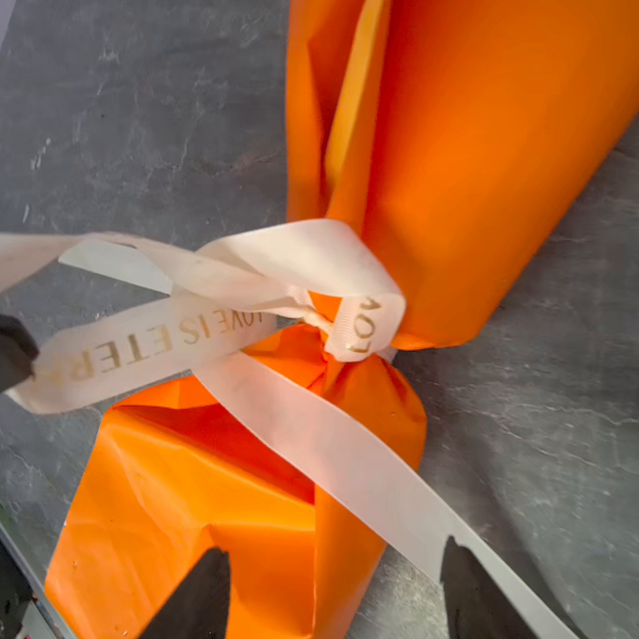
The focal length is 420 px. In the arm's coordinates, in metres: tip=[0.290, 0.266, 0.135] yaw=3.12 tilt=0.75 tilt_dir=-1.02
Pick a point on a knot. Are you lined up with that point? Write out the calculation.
Knot: at (317, 317)
Spot straight below the gripper: (446, 479)
Error right in the image ≈ -0.039 m
Error up in the image ≈ 0.069 m
Image right, in the arm's axes = (cos(yaw), sin(yaw)) = (cos(3.12), sin(3.12)) = (-1.000, 0.022)
Image up, in the arm's axes = (-sin(yaw), cos(yaw)) = (-0.022, -1.000)
Move = error right × image right + error up × image up = -0.039 × (-1.000, 0.022) + 0.069 × (-0.022, -1.000) = (0.037, -0.070) m
Target = tip + move = (0.290, 0.266) + (0.037, -0.070) = (0.327, 0.196) m
Distance to move = √(0.037² + (-0.070)²) = 0.079 m
Lined up (within 0.02 m)? 0.079 ≥ 0.02, so no
